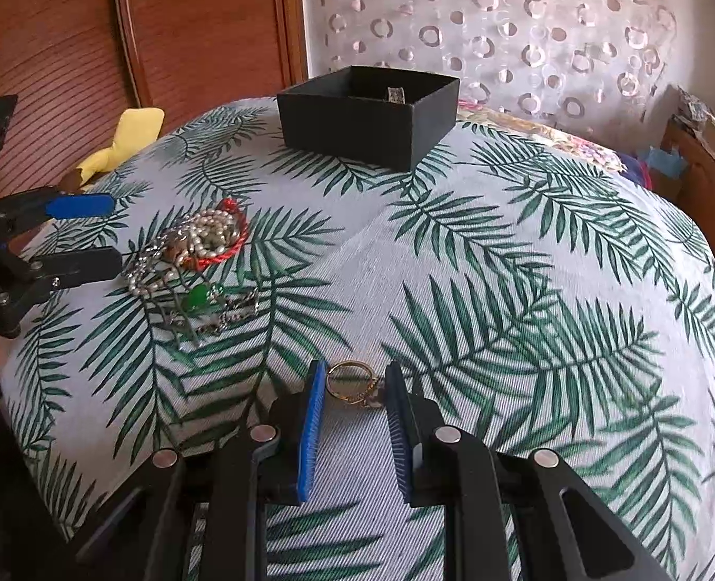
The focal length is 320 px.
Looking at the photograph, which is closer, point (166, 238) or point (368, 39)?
point (166, 238)

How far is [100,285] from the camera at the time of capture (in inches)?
6.95

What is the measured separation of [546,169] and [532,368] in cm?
21.1

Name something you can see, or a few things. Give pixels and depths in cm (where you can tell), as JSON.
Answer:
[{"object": "green-beaded hairpin", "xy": [196, 299], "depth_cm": 15.0}, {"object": "wooden headboard", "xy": [67, 42]}, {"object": "black open box", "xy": [373, 116], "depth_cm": 21.4}, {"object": "small gold ring", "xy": [351, 382]}, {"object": "yellow plush toy", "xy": [136, 132], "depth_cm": 50.2}]

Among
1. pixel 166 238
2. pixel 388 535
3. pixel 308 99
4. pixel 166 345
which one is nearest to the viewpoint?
pixel 388 535

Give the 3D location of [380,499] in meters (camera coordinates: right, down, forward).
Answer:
(0.008, 0.075, 0.099)

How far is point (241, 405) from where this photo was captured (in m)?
0.124

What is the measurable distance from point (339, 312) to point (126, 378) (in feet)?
0.386

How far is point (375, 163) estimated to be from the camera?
0.247 metres

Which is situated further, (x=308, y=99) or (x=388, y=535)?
(x=308, y=99)

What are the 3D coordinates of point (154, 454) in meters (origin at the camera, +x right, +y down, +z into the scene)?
(-0.052, 0.042, 0.063)

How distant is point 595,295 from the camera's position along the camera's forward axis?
0.153m

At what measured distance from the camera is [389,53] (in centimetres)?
171.1

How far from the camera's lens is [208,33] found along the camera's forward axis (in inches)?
29.27

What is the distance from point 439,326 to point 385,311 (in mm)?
27

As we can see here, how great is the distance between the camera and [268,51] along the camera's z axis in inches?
40.08

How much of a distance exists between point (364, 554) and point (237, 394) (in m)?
0.083

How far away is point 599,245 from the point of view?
0.180 metres
